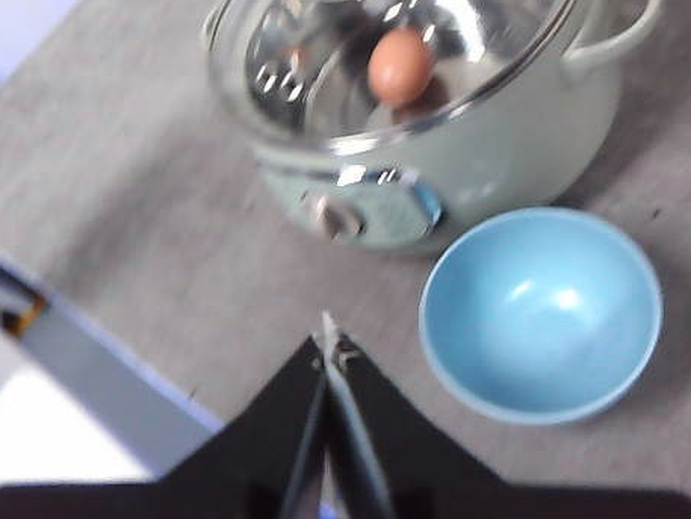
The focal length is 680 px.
distance from camera to the spot at pixel (194, 369) - 500 millimetres
range to the spot at pixel (327, 26) - 473 millimetres
more distant of the spot at pixel (132, 289) / the spot at pixel (245, 444) - The spot at pixel (132, 289)
distance camera to the spot at pixel (605, 477) - 360 millimetres
camera depth of the spot at pixel (646, 146) - 439 millimetres
